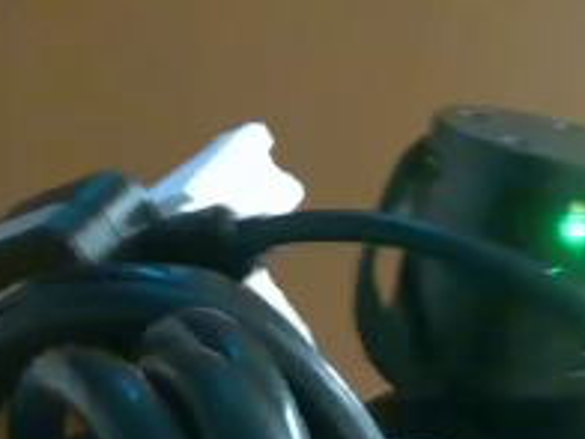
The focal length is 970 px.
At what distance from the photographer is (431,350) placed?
9.54 inches

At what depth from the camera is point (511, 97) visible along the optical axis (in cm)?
85.0

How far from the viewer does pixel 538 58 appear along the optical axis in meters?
0.84

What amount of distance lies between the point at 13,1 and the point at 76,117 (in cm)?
12.1

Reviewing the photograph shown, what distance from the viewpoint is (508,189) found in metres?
0.23

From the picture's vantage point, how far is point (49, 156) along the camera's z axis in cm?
92.4

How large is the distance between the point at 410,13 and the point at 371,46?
0.142ft

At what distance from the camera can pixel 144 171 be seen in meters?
0.91

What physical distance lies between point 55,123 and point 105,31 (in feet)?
0.33

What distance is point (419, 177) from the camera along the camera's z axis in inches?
9.78

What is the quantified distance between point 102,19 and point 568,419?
0.72 m

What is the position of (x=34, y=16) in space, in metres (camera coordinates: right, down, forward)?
(-0.240, -0.188, 0.899)

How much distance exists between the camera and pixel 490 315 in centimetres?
23.3

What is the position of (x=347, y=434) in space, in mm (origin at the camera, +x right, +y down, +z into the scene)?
(6, 23, 102)

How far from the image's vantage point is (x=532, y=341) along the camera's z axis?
23.5cm

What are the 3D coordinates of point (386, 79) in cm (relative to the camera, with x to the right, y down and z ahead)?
(8.2, -12.3, 86.4)

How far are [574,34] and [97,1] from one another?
1.389ft
